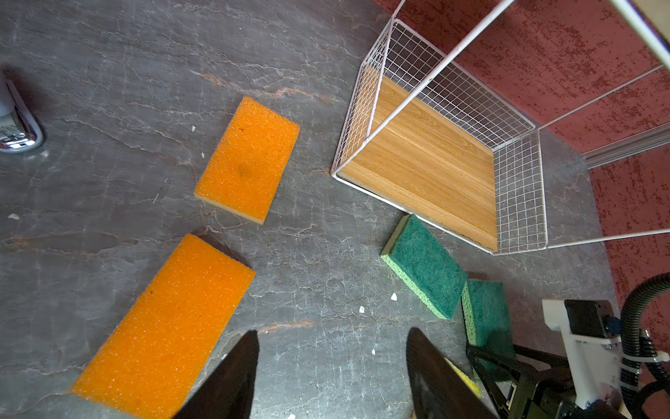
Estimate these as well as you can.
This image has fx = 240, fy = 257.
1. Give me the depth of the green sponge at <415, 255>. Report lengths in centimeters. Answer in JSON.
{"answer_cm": 29.9}
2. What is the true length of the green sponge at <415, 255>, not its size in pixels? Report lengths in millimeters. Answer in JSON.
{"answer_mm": 120}
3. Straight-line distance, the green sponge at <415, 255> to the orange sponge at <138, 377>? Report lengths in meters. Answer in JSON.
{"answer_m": 0.282}
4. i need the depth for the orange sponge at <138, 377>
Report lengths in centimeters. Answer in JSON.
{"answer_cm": 16.7}
